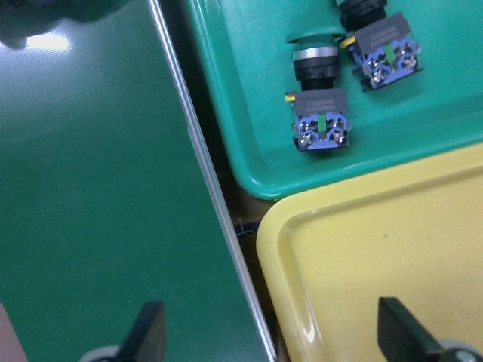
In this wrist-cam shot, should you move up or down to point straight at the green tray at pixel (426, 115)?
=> Up
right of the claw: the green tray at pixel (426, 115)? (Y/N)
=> Y
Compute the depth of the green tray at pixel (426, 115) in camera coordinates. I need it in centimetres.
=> 24.9 centimeters
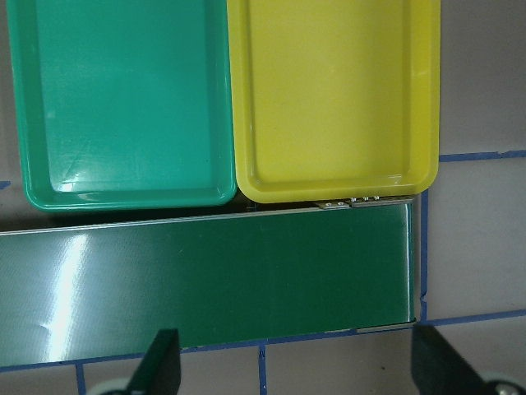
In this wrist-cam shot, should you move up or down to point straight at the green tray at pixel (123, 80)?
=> Up
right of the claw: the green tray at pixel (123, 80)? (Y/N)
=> N
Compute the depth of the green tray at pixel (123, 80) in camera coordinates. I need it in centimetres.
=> 46.5 centimeters
